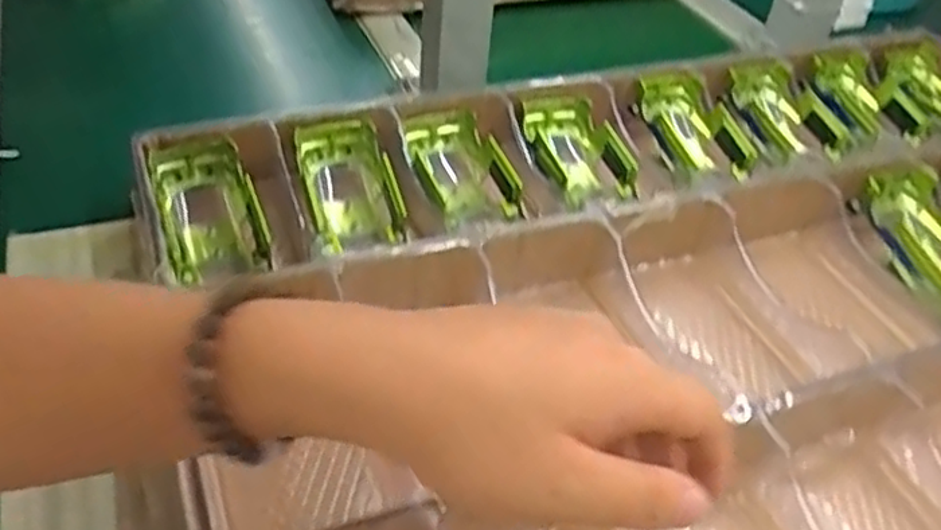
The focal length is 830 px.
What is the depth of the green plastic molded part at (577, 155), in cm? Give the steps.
Edges: (550, 97), (621, 198)
True size ≈ 8.5 cm
Apparent size = √((621 - 550)² + (198 - 97)²) = 123 px
Distance = focal length × true size / apparent size = 830 × 8.5 / 123 = 57.4 cm
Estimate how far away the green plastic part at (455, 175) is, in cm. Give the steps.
Edges: (430, 112), (491, 219)
True size ≈ 8.1 cm
Apparent size = √((491 - 430)² + (219 - 112)²) = 123 px
Distance = focal length × true size / apparent size = 830 × 8.1 / 123 = 54.7 cm
